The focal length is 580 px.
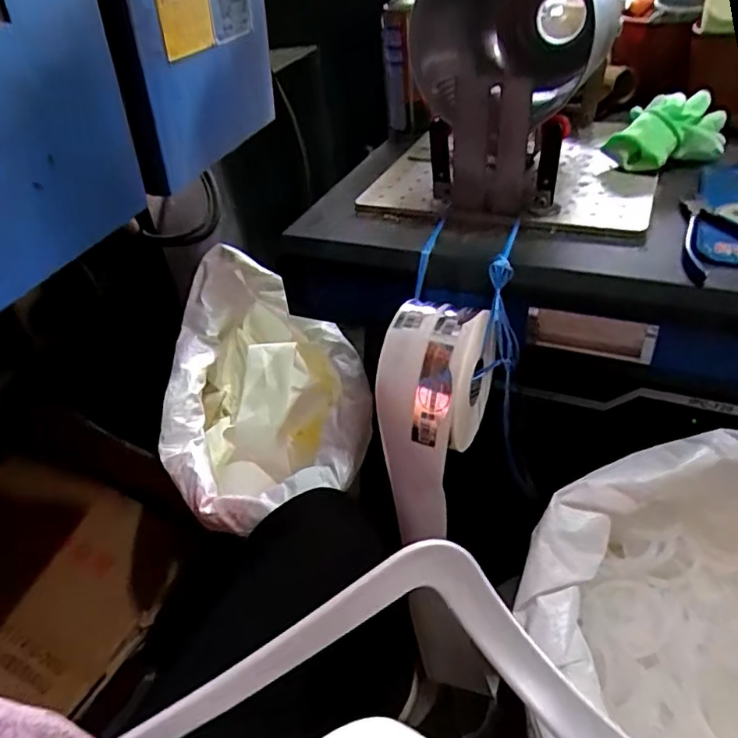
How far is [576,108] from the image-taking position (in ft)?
2.250

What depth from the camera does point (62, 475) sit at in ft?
3.358

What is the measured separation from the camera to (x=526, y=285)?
512 millimetres

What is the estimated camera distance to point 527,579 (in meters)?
0.477

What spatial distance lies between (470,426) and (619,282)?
0.173 m

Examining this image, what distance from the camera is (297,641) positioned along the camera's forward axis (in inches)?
10.63

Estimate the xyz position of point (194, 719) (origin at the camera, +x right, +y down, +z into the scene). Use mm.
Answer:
(-75, 151, 253)

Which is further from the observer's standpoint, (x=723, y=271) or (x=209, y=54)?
(x=209, y=54)

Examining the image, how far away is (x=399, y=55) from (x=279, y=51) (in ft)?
2.359

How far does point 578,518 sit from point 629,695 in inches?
5.07

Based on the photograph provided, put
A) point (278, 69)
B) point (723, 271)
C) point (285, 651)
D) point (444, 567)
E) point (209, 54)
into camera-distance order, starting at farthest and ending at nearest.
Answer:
point (278, 69), point (209, 54), point (723, 271), point (444, 567), point (285, 651)

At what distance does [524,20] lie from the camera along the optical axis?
2.230 ft

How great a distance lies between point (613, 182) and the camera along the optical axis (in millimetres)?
605

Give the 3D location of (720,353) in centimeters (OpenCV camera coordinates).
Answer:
(28.7, -1.3, 48.1)

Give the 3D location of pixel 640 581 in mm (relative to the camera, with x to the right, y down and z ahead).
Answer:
(226, 177, 495)

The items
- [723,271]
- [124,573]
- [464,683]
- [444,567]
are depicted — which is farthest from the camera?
[124,573]

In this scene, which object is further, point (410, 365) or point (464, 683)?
point (464, 683)

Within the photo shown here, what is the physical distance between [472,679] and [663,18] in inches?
34.31

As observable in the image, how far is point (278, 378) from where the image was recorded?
80.1cm

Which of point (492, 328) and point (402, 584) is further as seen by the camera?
point (492, 328)

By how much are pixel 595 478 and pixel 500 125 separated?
0.323 meters

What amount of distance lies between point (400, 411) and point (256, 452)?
32.5 cm

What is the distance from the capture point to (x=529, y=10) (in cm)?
67.0
